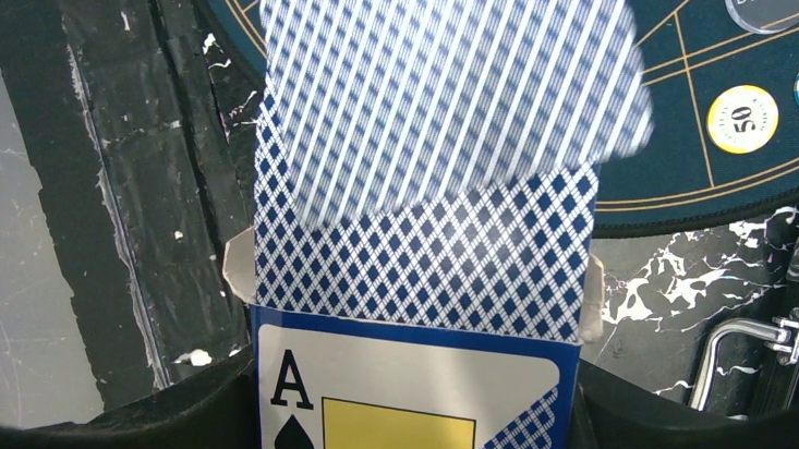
What does the yellow chip at (745,111) measure across in mm?
About 40 mm, judging by the image.
What's the depth to the yellow chip at (745,111) in mm?
It's about 283 mm away.
